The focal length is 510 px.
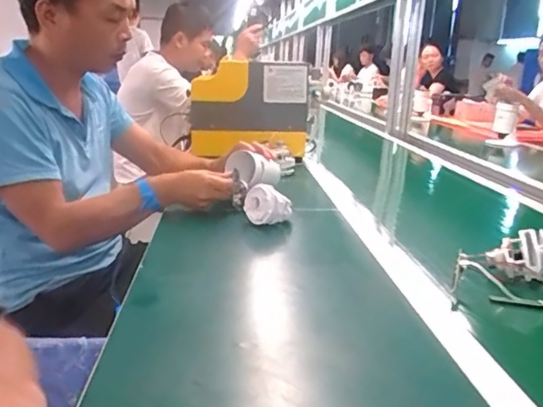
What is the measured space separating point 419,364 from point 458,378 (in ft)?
0.168

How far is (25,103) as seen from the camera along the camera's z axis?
2.920 feet

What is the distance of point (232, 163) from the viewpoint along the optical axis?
3.341 ft

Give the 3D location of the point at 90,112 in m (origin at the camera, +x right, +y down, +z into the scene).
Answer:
(-0.382, -0.192, 1.065)

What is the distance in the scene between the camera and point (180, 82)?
183.2 centimetres

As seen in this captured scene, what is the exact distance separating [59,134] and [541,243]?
809 millimetres

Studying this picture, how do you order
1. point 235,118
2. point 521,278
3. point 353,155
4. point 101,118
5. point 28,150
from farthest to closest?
point 353,155, point 235,118, point 101,118, point 28,150, point 521,278

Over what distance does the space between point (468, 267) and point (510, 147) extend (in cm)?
148.9

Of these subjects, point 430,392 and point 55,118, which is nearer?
point 430,392

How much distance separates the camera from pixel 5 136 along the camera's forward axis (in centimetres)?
85.4

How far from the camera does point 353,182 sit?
2.263m

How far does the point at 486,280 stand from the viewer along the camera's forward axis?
2.187 feet

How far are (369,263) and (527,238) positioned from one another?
210 millimetres

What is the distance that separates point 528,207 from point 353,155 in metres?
1.234

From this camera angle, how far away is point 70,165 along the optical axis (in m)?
0.984

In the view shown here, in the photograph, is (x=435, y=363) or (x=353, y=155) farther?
(x=353, y=155)

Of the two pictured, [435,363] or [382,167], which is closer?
[435,363]

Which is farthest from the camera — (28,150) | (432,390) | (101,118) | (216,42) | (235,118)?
(216,42)

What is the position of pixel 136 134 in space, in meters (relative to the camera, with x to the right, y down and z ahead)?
(-0.321, -0.165, 1.204)

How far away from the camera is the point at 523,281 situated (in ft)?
2.275

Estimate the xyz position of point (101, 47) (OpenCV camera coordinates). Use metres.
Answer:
(-0.315, -0.290, 0.939)

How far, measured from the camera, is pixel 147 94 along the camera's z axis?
1941mm

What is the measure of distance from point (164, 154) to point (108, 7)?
406 mm
